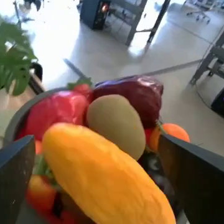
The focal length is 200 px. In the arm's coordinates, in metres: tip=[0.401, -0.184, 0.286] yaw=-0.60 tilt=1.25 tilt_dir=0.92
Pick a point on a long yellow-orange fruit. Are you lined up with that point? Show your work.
Long yellow-orange fruit: pixel (102, 177)
Spot straight below the gripper: (93, 171)
Offset right in the image ≈ 0.005 m
Offset up in the image ≈ -0.004 m
Image right, in the arm's axes = (cos(yaw), sin(yaw)) = (cos(-0.60), sin(-0.60)) = (0.825, -0.565)
Image up, in the arm's axes = (-sin(yaw), cos(yaw)) = (0.565, 0.825)
Move = offset right × image right + offset up × image up = 0.005 × (0.825, -0.565) + (-0.004) × (0.565, 0.825) = (0.002, -0.006) m
Target = tip + move = (0.401, -0.184) + (0.002, -0.006) = (0.403, -0.190) m
Length of the move = √(0.002² + (-0.006)²) = 0.006 m
Lined up (within 0.02 m)? 0.006 < 0.02, so yes
